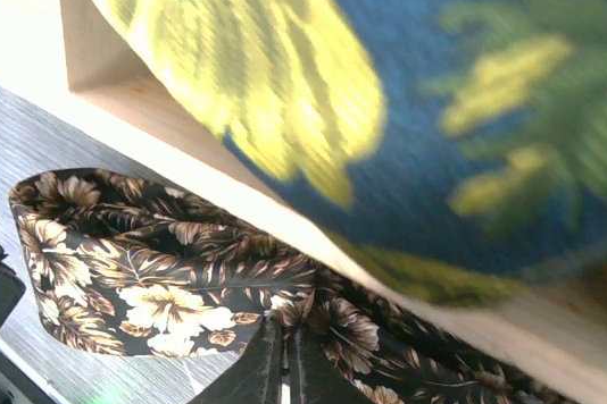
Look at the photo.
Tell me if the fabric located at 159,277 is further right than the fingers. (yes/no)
no
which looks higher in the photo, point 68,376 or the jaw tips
the jaw tips
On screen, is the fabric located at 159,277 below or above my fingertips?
above
